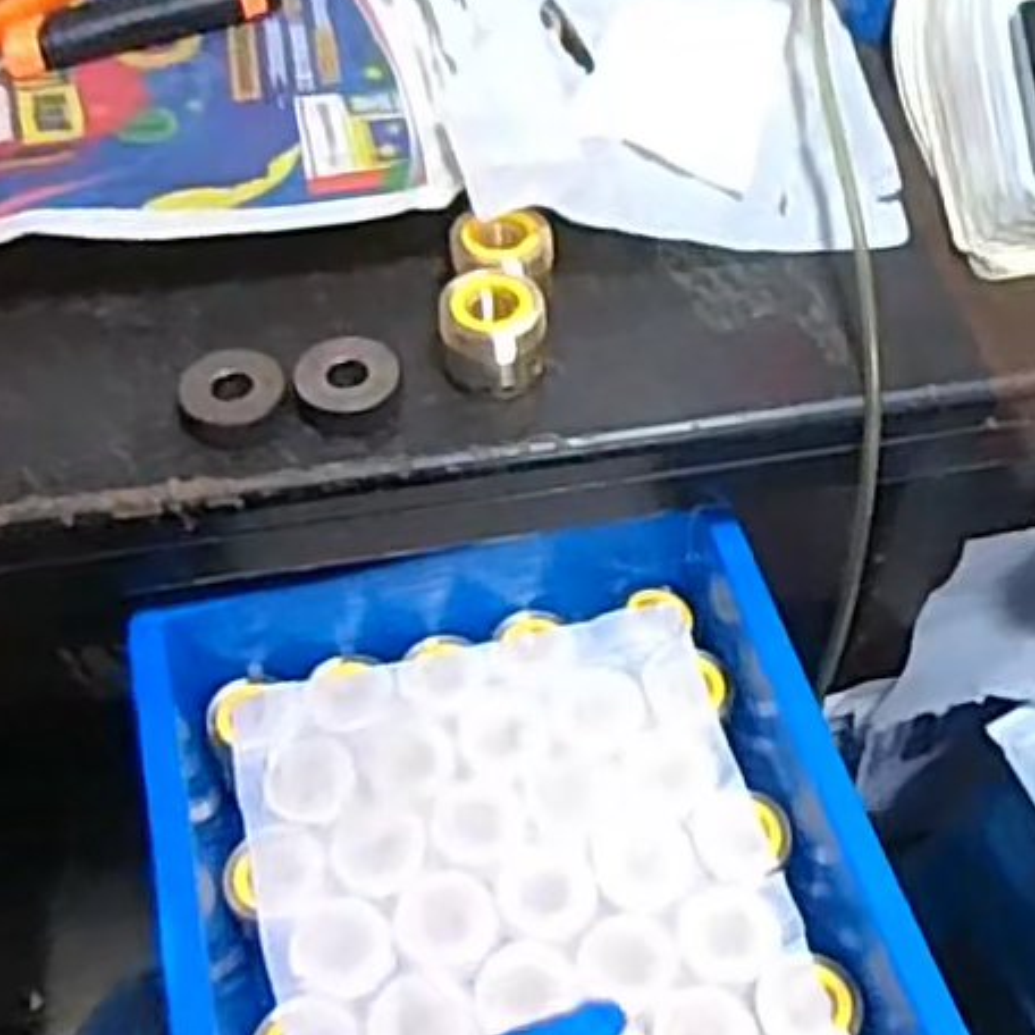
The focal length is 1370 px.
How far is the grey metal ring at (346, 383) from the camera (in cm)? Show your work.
Edges: (291, 383), (401, 383)
True span ≈ 4.4 cm
Span in the image = 401 − 291 = 110 px
Distance = focal length × true span ÷ span in the image = 1370 × 4.4 ÷ 110 = 54.8 cm
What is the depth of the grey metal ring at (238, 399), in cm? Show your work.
Edges: (175, 398), (286, 398)
True span ≈ 4.3 cm
Span in the image = 286 − 175 = 111 px
Distance = focal length × true span ÷ span in the image = 1370 × 4.3 ÷ 111 = 53.1 cm
